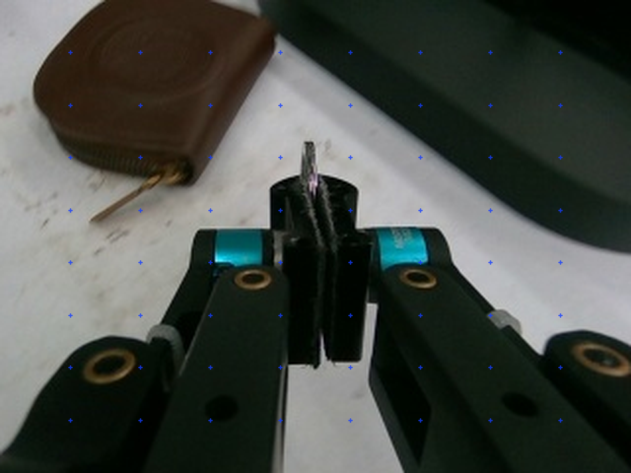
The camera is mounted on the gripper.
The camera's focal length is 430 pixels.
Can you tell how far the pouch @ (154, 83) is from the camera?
About 17.8 centimeters.
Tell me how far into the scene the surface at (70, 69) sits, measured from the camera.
About 17.6 centimeters.
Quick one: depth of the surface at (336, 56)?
About 22.3 centimeters.
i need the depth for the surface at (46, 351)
About 13.9 centimeters.
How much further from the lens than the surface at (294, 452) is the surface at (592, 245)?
About 5.8 centimeters.
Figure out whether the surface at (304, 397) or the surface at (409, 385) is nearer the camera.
The surface at (409, 385).
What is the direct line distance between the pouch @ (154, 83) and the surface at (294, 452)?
About 15.4 centimeters.
